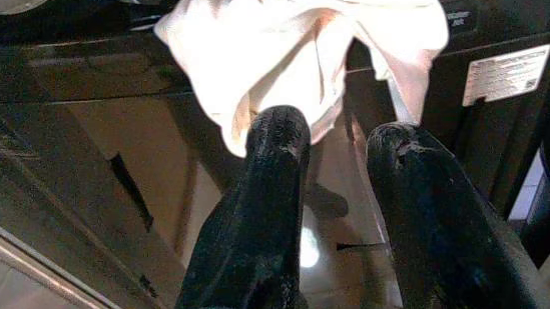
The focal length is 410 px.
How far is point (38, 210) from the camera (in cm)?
43.7
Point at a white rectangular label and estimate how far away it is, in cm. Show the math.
Pixel: (506, 75)
Edges: (465, 85), (544, 67)
Span in the image = √((544 - 465)² + (85 - 67)²) = 81 px
Real span ≈ 6.1 cm
Distance = focal length × real span / span in the image = 410 × 6.1 / 81 = 30.9 cm
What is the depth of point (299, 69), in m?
0.253
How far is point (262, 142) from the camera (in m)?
0.084
